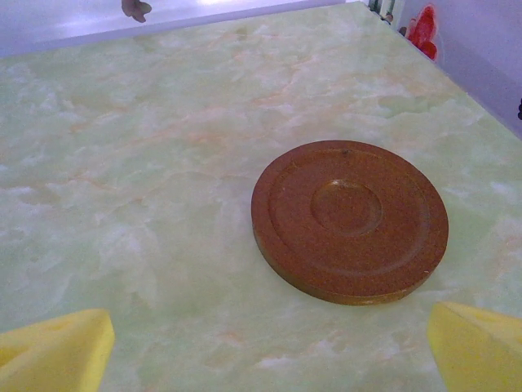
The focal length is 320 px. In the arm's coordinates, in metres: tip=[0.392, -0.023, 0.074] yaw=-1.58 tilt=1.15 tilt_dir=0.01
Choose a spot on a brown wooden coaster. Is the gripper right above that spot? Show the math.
Brown wooden coaster: at (351, 219)
Where the gripper would land: (276, 371)
Gap right in the picture ≈ 0.045 m
Gap up in the picture ≈ 0.076 m
Picture right, in the arm's axes = (cos(yaw), sin(yaw)) = (cos(-1.58), sin(-1.58)) = (-0.009, -1.000)
Picture up, in the arm's axes = (-sin(yaw), cos(yaw)) = (1.000, -0.009)
Move = gap right × picture right + gap up × picture up = 0.045 × (-0.009, -1.000) + 0.076 × (1.000, -0.009) = (0.076, -0.046) m
Goal = tip + move = (0.392, -0.023) + (0.076, -0.046) = (0.468, -0.069) m
Length of the move = √(0.076² + (-0.046)²) = 0.089 m
Lined up (within 0.02 m)? 0.089 ≥ 0.02, so no
